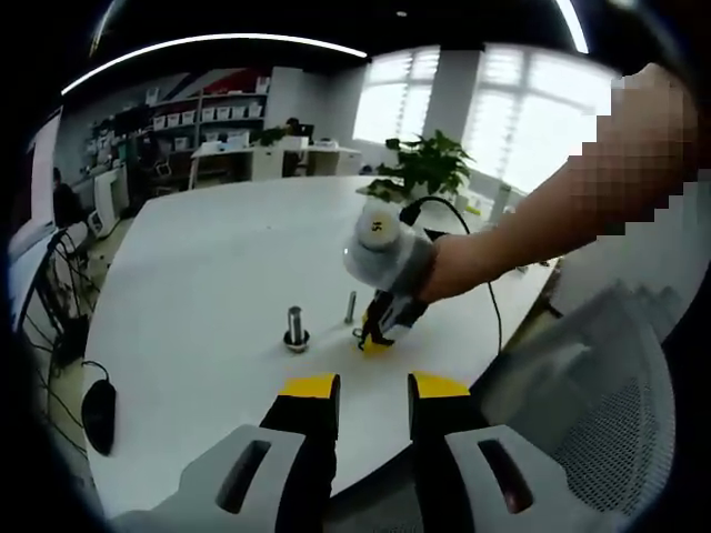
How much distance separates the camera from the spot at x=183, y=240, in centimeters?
47.1
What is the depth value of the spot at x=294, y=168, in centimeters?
329.1
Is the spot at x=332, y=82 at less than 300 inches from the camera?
Yes.
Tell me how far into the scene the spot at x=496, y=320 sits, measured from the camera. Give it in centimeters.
42.8
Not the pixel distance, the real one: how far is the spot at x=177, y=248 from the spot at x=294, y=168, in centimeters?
332.0
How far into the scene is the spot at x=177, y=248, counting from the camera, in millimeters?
439
